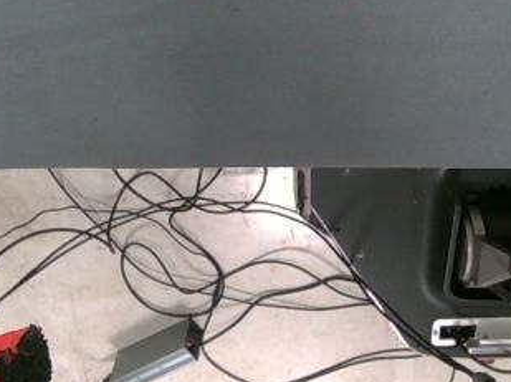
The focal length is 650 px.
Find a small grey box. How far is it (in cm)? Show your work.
Pixel: (156, 358)
Endpoints: (106, 380), (202, 332)
Apparent span = sqrt((202 - 106)^2 + (380 - 332)^2) = 107 px
True span: about 23.4 cm
Depth = focal length * true span / apparent span = 650 * 23.4 / 107 = 142.1 cm
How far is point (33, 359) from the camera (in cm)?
9.2
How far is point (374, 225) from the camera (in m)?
0.971
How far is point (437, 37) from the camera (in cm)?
23.9
